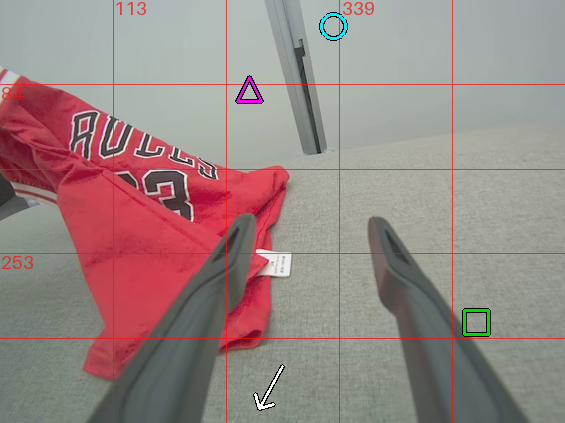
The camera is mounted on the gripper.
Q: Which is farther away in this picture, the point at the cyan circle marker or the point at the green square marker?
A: The point at the cyan circle marker
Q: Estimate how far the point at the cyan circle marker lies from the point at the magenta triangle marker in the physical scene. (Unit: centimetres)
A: 23.1 centimetres
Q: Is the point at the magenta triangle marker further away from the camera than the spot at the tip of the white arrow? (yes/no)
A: Yes
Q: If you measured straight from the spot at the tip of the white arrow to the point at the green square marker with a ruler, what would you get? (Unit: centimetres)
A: 13.8 centimetres
